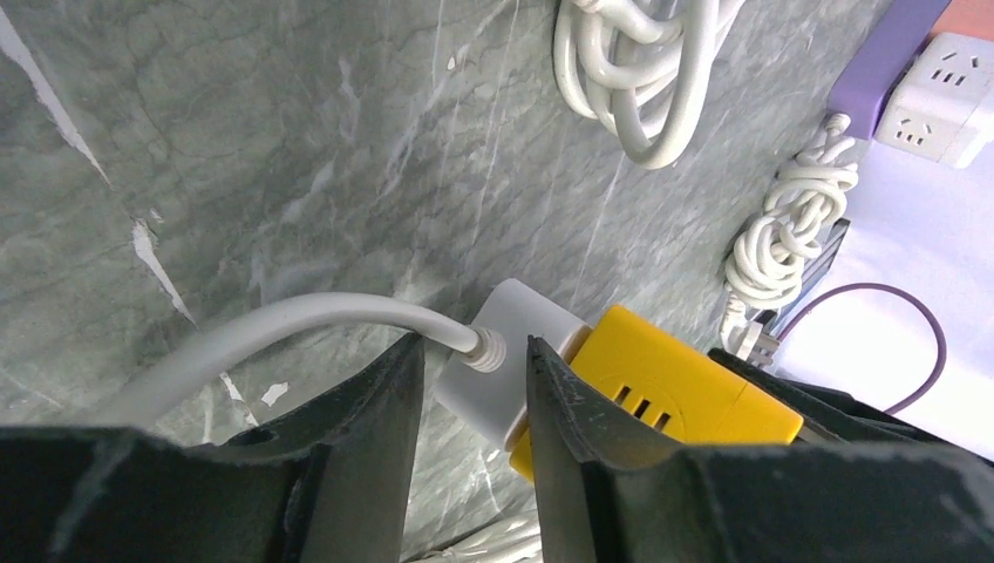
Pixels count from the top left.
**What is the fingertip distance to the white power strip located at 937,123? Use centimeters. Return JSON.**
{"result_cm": 35.2}

